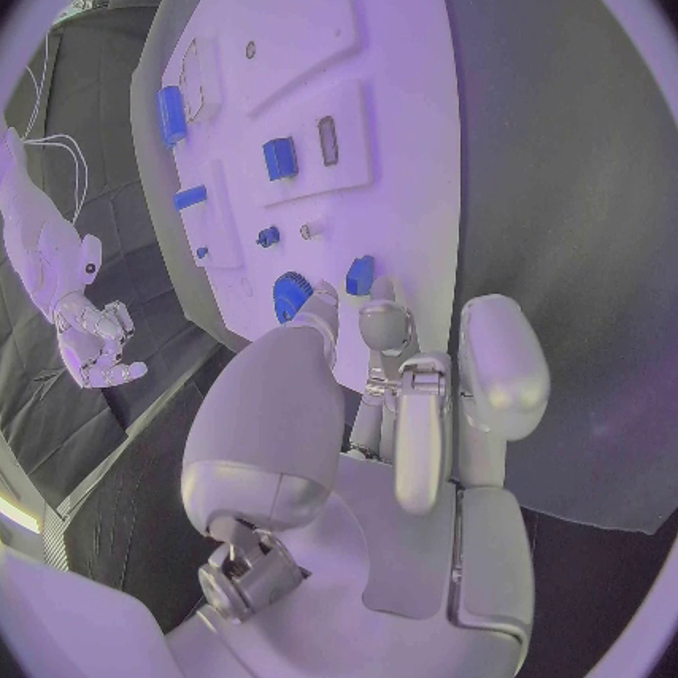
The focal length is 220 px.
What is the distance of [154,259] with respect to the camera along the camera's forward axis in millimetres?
828

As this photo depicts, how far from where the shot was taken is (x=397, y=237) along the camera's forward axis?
0.128m

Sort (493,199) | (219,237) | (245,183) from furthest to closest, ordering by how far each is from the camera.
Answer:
(219,237) > (245,183) > (493,199)

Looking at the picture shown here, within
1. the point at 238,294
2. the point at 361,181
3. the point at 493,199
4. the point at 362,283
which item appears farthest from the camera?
the point at 238,294

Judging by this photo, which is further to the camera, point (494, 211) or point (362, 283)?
point (362, 283)

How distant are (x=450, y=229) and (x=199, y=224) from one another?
0.999ft

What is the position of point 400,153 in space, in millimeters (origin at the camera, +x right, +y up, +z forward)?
(35, 83, 101)

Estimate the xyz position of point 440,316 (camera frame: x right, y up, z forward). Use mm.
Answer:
(68, 12, 134)

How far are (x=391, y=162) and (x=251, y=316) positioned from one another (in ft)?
0.856

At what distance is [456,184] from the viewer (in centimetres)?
9.2

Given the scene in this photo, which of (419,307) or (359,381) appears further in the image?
(359,381)

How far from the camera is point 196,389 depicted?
1.036m

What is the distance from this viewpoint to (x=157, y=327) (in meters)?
0.963

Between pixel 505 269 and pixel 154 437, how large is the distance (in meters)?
1.275

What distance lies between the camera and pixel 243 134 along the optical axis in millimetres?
151

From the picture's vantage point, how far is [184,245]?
1.221 ft

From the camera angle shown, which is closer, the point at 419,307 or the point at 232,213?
the point at 419,307

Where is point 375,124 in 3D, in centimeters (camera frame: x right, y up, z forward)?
(2.1, 9.8, 9.9)

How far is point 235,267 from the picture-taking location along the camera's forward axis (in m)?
0.248

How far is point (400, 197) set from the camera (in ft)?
0.374

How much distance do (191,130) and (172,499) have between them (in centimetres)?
93.1

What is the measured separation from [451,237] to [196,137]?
0.300m

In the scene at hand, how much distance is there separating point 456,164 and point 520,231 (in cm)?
4.5
